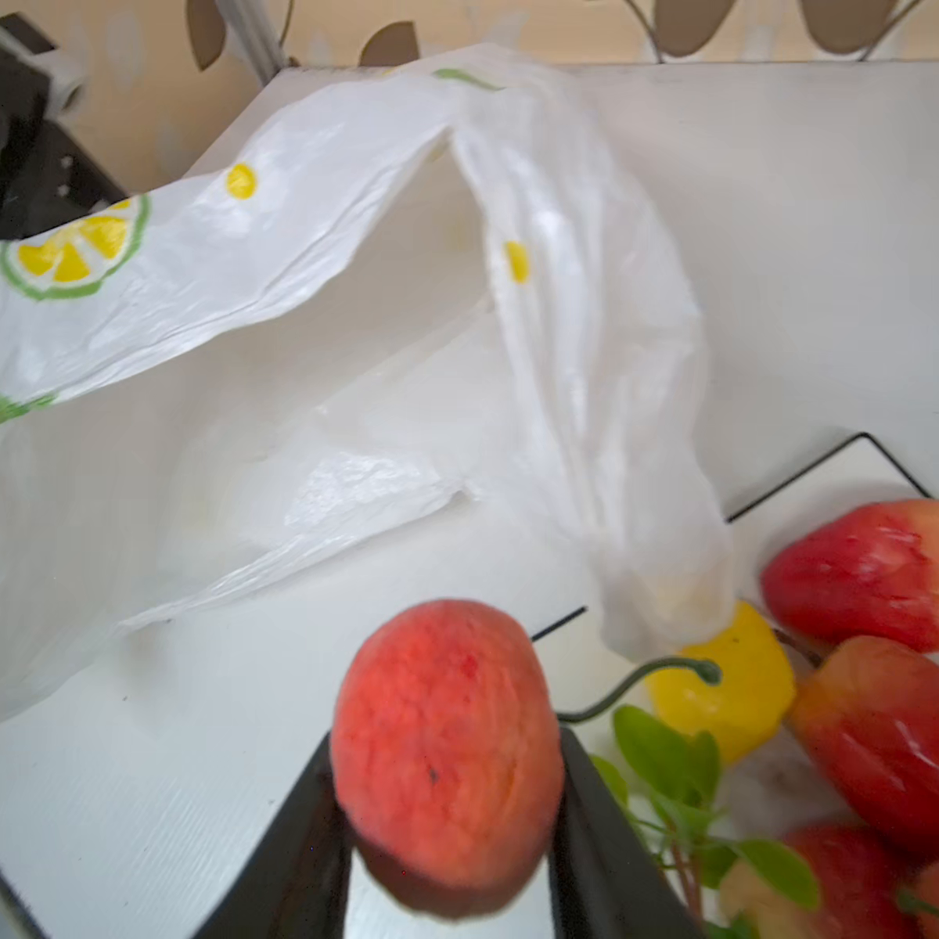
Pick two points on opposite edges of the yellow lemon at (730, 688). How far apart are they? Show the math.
Real span ≈ 4.7 cm
Endpoints: (678, 731), (781, 648)
Apparent span = √((781 - 678)² + (731 - 648)²) = 132 px
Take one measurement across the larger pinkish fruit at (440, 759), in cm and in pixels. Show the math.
Real span ≈ 3.3 cm
Endpoints: (333, 774), (559, 743)
Apparent span = √((559 - 333)² + (774 - 743)²) = 228 px
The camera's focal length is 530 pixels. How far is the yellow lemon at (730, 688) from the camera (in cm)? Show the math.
Distance = focal length · real span / apparent span = 530 · 4.7 / 132 = 18.9 cm
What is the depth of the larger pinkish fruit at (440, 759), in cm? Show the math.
Distance = focal length · real span / apparent span = 530 · 3.3 / 228 = 7.7 cm
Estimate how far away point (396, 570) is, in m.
0.303
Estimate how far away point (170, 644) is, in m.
0.317
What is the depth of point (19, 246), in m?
0.216
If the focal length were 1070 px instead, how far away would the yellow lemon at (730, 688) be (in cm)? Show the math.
Distance = focal length · real span / apparent span = 1070 · 4.7 / 132 = 38.1 cm
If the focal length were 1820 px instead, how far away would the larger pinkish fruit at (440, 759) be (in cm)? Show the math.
Distance = focal length · real span / apparent span = 1820 · 3.3 / 228 = 26.3 cm
